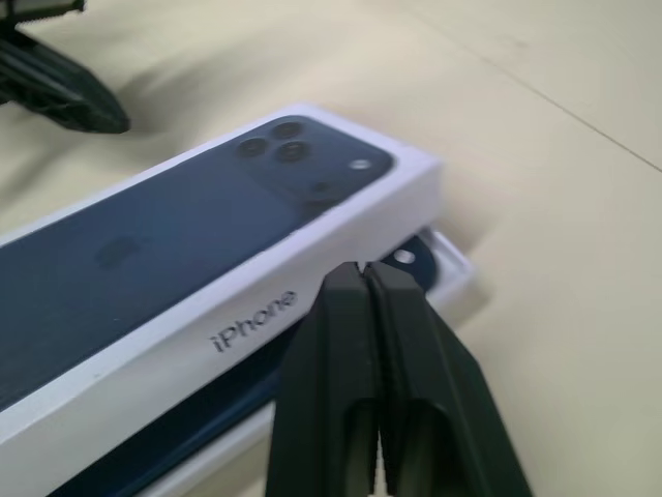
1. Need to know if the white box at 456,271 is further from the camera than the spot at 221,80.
no
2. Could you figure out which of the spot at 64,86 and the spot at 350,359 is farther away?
the spot at 64,86
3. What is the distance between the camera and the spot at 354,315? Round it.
about 0.07 m
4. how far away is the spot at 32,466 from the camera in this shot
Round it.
about 0.09 m
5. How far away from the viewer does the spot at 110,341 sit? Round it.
about 0.10 m
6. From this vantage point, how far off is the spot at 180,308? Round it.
about 0.11 m
